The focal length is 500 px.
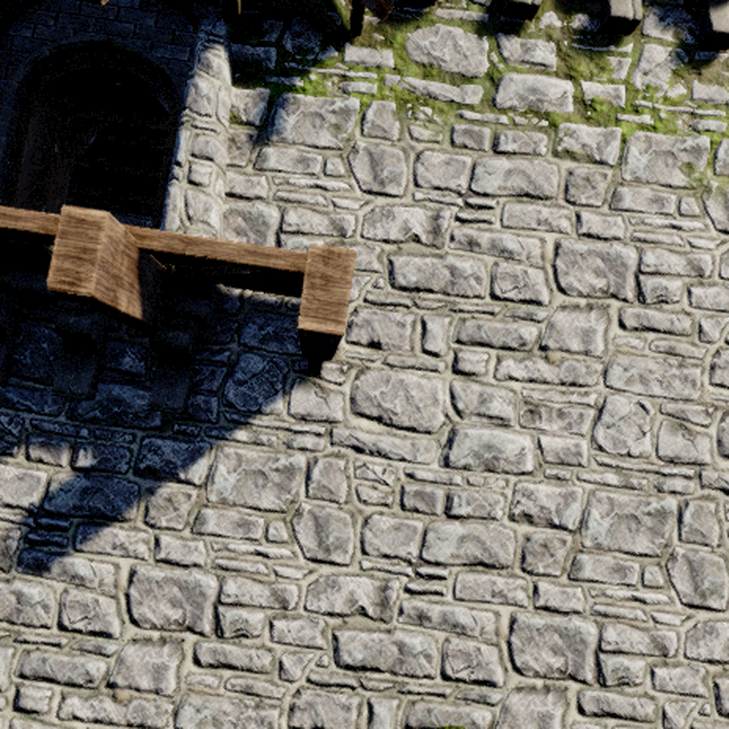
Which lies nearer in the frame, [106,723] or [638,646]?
[106,723]

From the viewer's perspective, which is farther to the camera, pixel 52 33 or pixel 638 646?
pixel 52 33

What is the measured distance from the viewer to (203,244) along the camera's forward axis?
349 cm

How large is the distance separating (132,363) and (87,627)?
8.03ft

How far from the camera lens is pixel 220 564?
4.52 m

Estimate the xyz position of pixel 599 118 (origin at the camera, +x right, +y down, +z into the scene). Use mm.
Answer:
(2304, -2452, 5306)

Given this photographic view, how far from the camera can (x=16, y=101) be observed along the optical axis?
18.5 feet

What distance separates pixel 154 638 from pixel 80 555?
40.2 inches

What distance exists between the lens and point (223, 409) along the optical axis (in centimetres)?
464

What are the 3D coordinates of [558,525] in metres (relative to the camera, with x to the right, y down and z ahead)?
(1.78, 1.51, 4.90)

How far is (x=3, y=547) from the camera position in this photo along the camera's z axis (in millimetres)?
4307

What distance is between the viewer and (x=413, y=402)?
15.9 feet

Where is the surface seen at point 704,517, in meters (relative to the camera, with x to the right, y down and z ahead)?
(3.16, 1.44, 5.06)

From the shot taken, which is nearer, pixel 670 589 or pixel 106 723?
pixel 106 723

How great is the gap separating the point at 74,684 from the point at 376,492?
3.24 m

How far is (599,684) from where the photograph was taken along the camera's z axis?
4814 millimetres

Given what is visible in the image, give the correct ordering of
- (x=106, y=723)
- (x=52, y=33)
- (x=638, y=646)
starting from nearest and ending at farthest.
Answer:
(x=106, y=723) < (x=638, y=646) < (x=52, y=33)

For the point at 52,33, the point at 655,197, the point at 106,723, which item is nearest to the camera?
the point at 106,723

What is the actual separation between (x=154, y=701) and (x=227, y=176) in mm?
4946

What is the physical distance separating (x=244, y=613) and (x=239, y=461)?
54.6 inches

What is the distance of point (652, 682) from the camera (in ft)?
16.0

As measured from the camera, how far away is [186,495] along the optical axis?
454 cm

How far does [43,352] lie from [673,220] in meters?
6.25
